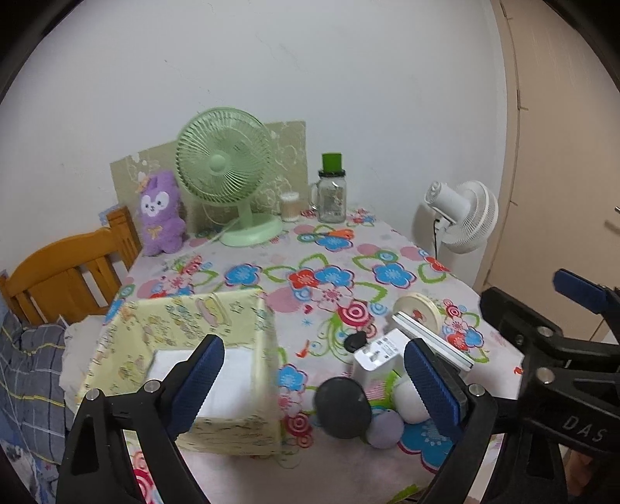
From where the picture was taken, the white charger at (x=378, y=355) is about 0.228 meters away.
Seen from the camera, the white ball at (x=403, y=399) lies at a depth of 0.215 meters.
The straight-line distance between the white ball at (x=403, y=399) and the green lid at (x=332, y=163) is 0.536 meters.
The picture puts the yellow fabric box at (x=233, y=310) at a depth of 0.261 meters.
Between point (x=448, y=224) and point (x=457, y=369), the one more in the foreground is point (x=457, y=369).
